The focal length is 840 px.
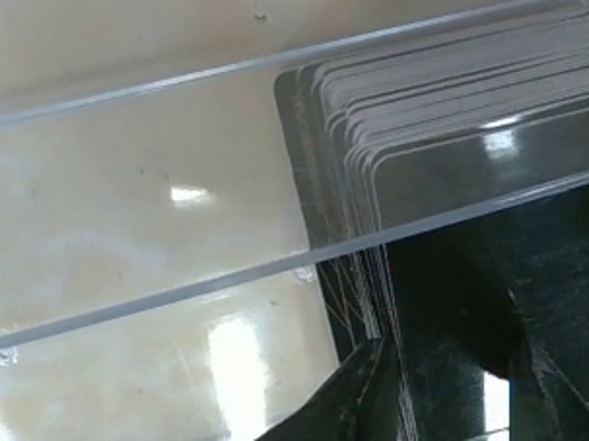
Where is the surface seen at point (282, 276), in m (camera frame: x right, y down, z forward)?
(-0.002, 0.012, 0.179)

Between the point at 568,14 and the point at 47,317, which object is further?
the point at 47,317

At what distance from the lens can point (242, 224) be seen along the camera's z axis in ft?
0.561

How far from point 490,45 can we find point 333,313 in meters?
0.066

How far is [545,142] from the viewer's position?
0.123m

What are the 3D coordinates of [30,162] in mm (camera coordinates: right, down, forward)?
(-45, -10, 158)

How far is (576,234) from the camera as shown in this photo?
0.131 metres

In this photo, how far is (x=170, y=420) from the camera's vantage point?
195 mm

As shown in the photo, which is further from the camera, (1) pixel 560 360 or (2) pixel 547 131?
(1) pixel 560 360

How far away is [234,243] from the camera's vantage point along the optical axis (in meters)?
0.173

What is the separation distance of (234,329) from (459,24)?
3.16 inches

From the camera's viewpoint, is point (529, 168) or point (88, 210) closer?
point (529, 168)

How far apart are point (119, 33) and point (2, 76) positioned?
0.020 meters

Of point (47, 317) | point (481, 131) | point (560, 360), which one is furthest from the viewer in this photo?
point (47, 317)

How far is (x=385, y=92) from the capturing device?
13.6 centimetres

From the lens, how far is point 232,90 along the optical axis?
156 mm

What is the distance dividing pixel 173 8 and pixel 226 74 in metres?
0.014

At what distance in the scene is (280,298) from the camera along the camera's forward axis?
182mm

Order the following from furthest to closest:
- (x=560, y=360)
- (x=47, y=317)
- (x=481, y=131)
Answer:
1. (x=47, y=317)
2. (x=560, y=360)
3. (x=481, y=131)

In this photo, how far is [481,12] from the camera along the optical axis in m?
0.151

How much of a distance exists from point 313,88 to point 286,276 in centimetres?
4.6

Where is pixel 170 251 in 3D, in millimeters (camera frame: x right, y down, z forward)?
(-23, 6, 172)
